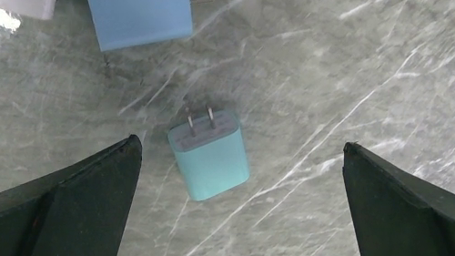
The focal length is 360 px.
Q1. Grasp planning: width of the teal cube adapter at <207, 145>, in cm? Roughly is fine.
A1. 4 cm

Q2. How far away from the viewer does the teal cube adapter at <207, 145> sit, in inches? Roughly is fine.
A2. 8 in

